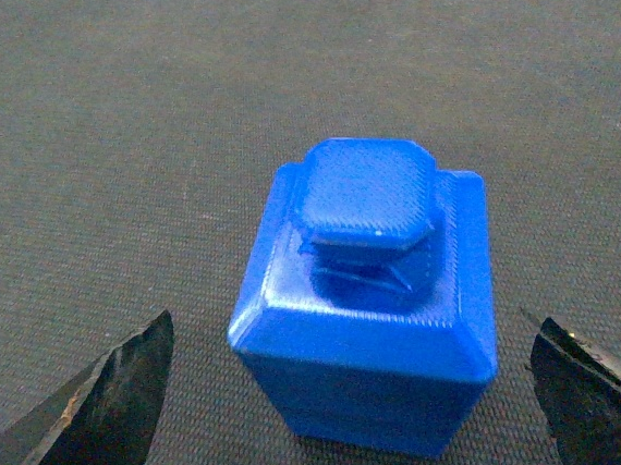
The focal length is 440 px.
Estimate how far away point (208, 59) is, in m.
0.272
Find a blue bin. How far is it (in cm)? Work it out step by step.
Location: (362, 330)
Edge pixels: (247, 270), (493, 311)
Span in pixels = √((493 − 247)² + (311 − 270)²) = 249 px
Real span ≈ 4.4 cm
Depth = focal length × real span ÷ span in pixels = 440 × 4.4 ÷ 249 = 7.8 cm
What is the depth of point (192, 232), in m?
0.186
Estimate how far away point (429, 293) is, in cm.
7.5
